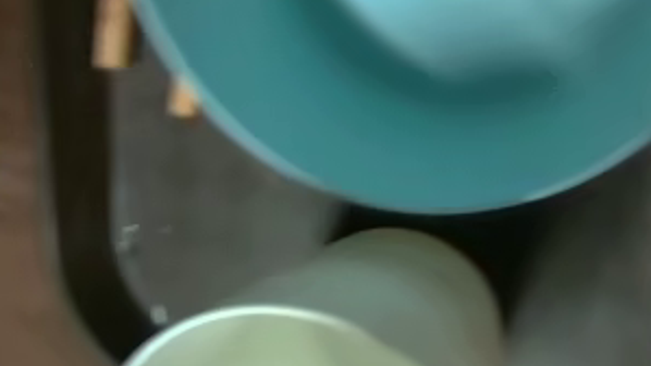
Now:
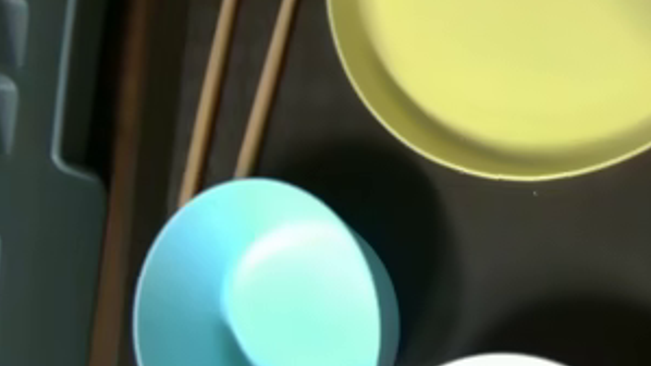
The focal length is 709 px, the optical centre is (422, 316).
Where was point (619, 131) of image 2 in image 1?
out of view
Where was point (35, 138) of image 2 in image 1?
out of view
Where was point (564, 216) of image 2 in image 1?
out of view
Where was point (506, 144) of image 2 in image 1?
out of view
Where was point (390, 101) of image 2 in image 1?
out of view
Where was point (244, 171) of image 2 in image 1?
out of view
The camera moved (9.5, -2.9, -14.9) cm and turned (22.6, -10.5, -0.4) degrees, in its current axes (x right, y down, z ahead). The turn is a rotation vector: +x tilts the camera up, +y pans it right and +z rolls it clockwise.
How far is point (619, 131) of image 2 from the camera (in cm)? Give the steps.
Match in image 1: out of view, so can't triangulate
Depth by eye ≈ 27.2 cm
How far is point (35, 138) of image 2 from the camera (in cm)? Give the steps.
Match in image 1: out of view, so can't triangulate
Depth by eye ≈ 33.8 cm
